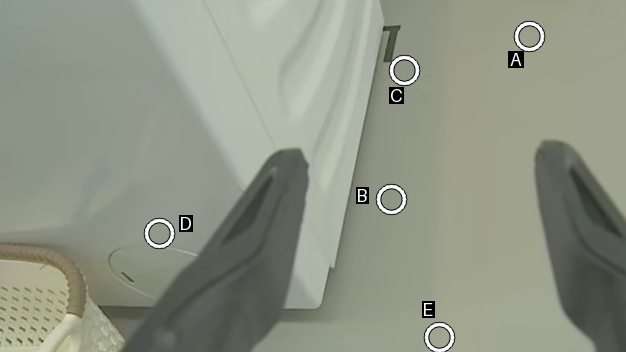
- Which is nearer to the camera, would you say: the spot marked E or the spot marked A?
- the spot marked E
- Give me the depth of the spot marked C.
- 0.740 m
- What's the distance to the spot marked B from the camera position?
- 0.618 m
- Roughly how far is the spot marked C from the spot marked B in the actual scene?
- 0.208 m
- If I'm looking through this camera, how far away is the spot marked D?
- 0.473 m
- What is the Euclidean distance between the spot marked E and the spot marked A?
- 0.419 m
